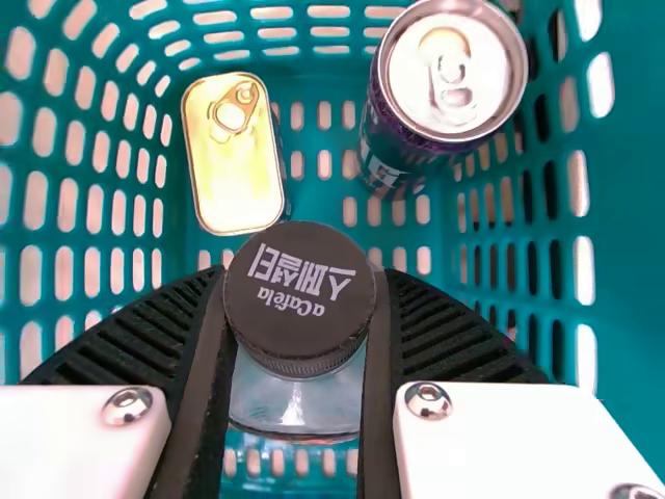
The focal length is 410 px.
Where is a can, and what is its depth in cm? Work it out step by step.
Pixel: (230, 124)
Endpoints: (223, 73), (246, 232)
Apparent span = sqrt((246 - 223)^2 + (232 - 73)^2) = 161 px
True span: about 10.1 cm
Depth = focal length * true span / apparent span = 410 * 10.1 / 161 = 25.7 cm
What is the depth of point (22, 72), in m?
0.17
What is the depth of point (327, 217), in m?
0.30
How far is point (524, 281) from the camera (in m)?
0.19
